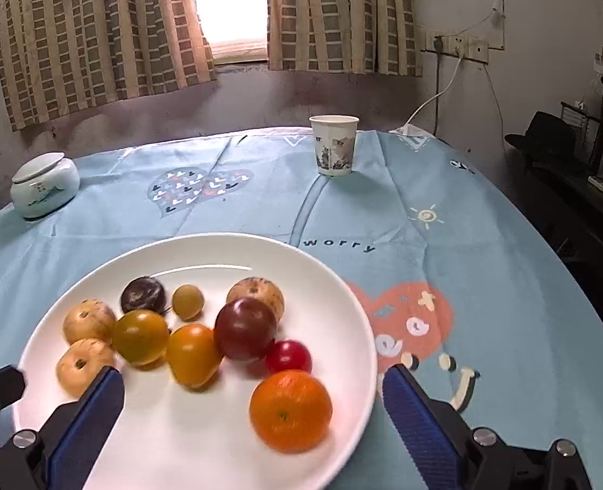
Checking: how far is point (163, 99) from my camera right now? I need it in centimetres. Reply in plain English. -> Point (163, 99) has a depth from the camera of 102.0 cm.
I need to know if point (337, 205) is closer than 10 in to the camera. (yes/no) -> No.
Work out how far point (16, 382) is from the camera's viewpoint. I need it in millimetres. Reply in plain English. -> The distance from the camera to point (16, 382) is 101 mm.
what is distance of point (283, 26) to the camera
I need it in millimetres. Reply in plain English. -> The camera is separated from point (283, 26) by 820 mm.
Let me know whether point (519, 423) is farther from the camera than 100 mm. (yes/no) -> Yes.
